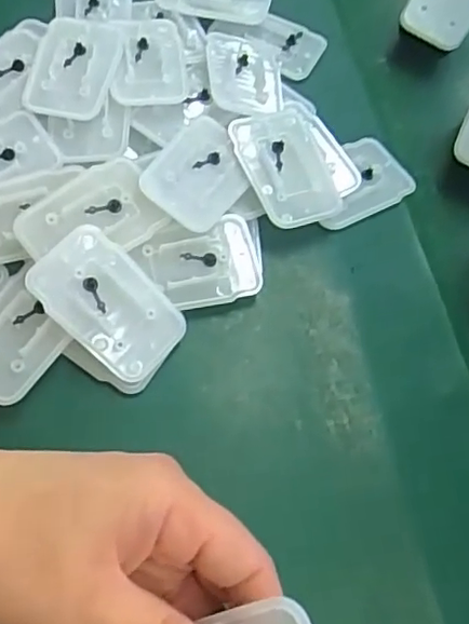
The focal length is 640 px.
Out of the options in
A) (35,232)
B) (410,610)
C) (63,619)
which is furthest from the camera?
(35,232)

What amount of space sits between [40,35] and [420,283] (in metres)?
0.247

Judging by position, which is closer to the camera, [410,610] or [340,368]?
[410,610]

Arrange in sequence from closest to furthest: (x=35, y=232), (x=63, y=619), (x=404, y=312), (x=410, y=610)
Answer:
(x=63, y=619), (x=410, y=610), (x=35, y=232), (x=404, y=312)

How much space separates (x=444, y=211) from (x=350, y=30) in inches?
5.76

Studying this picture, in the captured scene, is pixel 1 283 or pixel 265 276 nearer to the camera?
pixel 1 283

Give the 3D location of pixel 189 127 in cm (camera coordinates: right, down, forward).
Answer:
(-2.3, -9.6, 33.5)

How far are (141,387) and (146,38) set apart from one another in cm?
19.8

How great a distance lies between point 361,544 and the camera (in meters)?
0.274

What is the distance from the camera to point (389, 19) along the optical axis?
0.446 metres

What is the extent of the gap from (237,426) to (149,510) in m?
0.115

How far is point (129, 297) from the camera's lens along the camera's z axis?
294 millimetres

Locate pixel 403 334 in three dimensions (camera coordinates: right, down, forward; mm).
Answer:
(82, 11, 321)

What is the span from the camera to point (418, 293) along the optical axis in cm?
33.1

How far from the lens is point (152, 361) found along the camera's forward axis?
0.292 metres

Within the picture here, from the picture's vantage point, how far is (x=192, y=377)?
29.5 centimetres

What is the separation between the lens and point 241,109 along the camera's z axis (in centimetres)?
34.9

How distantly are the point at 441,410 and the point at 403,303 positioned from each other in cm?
5.5

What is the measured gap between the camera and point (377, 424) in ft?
0.984

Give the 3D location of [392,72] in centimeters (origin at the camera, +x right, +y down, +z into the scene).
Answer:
(10.2, -15.5, 42.5)

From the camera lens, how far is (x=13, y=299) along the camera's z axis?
288 millimetres

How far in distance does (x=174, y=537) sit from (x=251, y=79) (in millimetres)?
268

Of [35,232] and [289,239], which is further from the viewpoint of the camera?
[289,239]
